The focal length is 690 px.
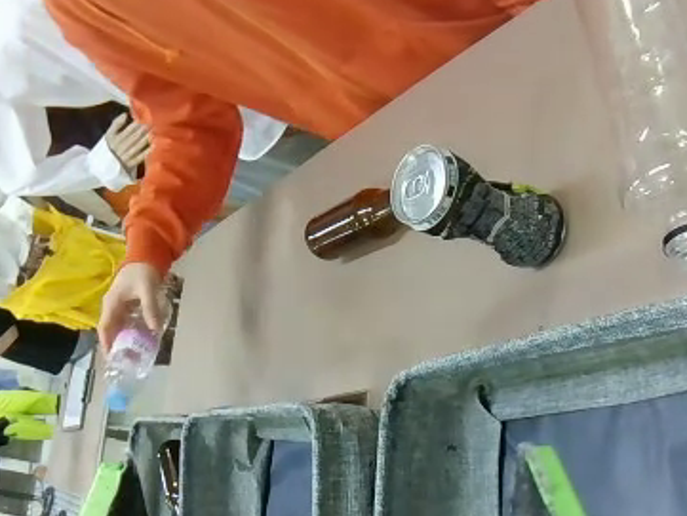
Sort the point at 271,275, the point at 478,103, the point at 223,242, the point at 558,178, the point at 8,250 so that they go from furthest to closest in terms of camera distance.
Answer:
the point at 8,250, the point at 223,242, the point at 271,275, the point at 478,103, the point at 558,178

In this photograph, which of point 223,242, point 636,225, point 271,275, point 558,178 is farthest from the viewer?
point 223,242

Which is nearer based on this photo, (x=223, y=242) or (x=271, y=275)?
(x=271, y=275)

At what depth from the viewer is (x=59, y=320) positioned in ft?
8.45

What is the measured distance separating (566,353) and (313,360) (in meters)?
0.43

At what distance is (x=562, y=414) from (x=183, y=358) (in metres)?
0.86

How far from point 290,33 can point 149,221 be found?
316mm

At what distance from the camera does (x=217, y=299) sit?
3.632 ft

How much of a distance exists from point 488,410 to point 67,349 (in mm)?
2644

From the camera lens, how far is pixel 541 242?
1.611 ft

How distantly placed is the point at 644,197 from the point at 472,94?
31.3 cm

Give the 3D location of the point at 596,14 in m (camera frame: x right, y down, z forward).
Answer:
(0.170, -0.164, 0.424)

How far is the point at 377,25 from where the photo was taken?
68.3 centimetres

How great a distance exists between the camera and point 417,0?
656 millimetres

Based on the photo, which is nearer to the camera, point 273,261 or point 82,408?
point 273,261

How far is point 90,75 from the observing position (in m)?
1.12

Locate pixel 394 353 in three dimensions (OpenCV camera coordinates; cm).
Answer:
(4.9, 9.0, 65.4)

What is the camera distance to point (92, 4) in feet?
2.36

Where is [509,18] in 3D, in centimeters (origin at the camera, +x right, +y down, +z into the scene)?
(17.2, -24.8, 67.5)

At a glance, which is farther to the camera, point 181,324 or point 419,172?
point 181,324

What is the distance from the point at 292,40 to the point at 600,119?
346 millimetres

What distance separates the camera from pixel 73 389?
2.70 m

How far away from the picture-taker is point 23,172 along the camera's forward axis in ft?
3.99
